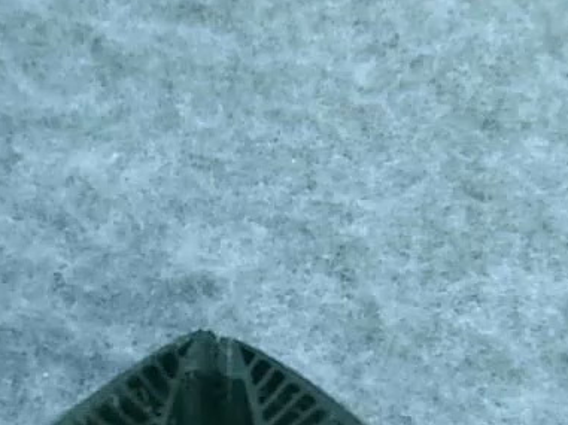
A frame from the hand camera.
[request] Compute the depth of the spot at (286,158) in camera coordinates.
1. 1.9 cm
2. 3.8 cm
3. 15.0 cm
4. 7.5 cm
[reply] 3
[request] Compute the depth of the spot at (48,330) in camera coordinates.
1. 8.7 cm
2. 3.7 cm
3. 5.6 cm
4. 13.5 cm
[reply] 4
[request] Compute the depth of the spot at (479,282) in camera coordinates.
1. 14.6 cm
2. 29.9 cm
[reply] 1
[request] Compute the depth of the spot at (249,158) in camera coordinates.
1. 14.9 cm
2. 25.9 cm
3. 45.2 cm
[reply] 1
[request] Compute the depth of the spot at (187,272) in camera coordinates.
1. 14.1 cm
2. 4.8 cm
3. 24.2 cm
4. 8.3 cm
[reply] 1
